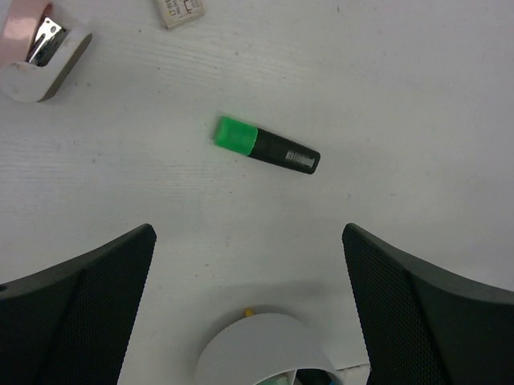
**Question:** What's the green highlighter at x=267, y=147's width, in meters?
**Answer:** 0.026 meters.

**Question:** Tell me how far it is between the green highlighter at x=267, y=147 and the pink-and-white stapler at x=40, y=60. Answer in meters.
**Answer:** 0.175 meters.

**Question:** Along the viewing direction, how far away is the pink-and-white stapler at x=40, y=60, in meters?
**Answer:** 0.199 meters.

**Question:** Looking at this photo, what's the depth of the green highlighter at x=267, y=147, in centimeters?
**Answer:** 28.1 centimeters.

